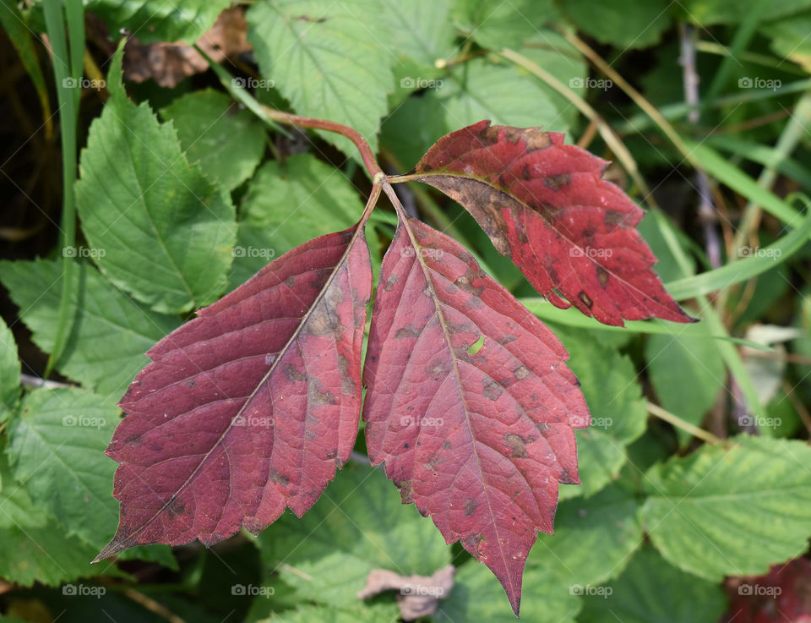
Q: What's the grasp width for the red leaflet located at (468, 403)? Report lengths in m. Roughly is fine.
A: The red leaflet located at (468, 403): about 0.05m.
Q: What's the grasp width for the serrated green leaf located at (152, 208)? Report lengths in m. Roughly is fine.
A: The serrated green leaf located at (152, 208): about 0.04m.
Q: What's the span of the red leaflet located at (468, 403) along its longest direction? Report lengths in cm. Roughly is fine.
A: It's about 9cm long.
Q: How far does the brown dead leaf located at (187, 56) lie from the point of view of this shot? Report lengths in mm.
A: Roughly 257mm from the viewpoint.
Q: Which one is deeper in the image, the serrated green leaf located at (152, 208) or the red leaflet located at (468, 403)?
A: The serrated green leaf is the farther one.
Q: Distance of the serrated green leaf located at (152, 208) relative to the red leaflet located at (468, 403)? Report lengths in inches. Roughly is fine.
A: Around 4in.
